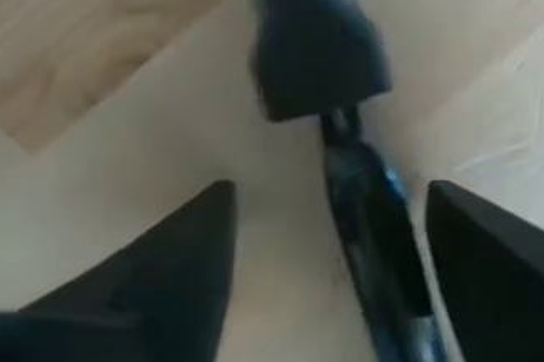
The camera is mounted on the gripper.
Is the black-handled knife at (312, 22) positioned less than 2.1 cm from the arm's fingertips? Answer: nope
